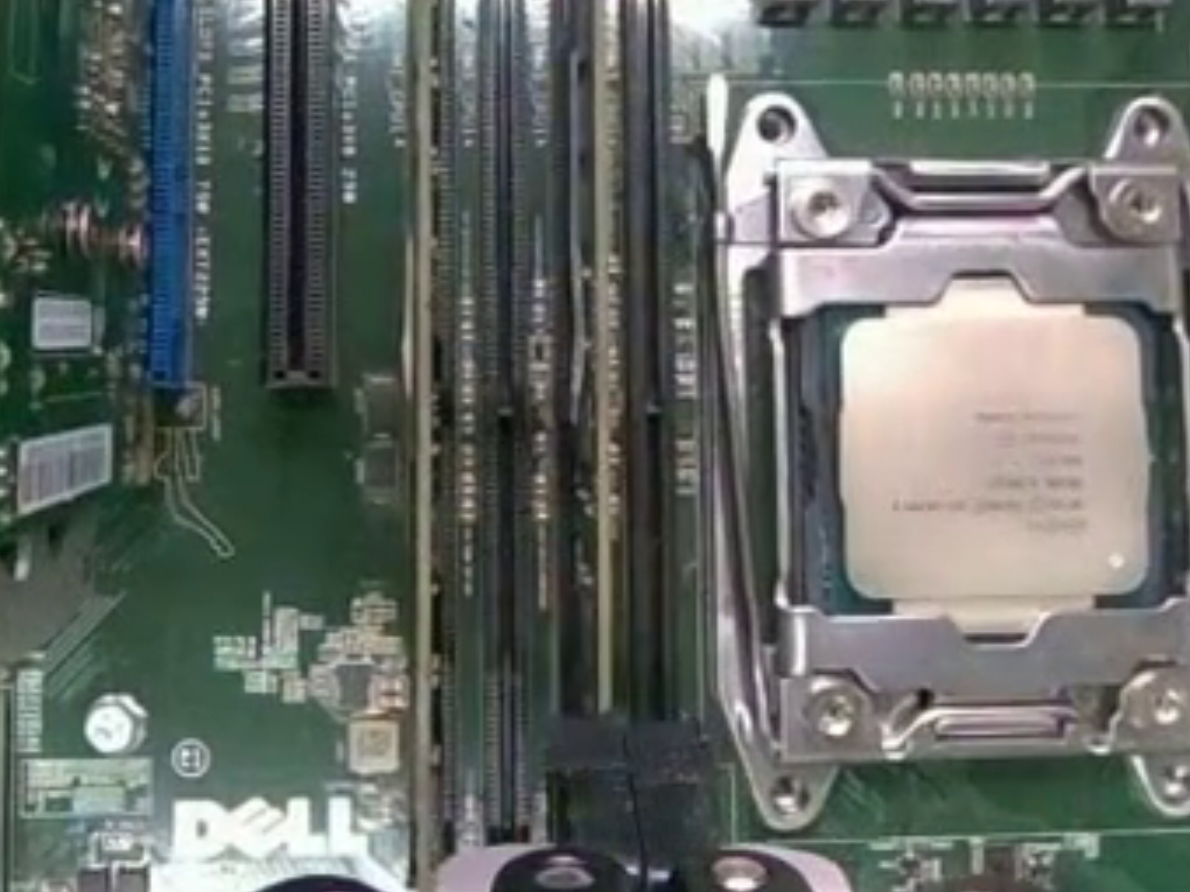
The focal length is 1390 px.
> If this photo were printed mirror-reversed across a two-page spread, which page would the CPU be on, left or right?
left
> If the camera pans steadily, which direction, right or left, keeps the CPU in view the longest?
right
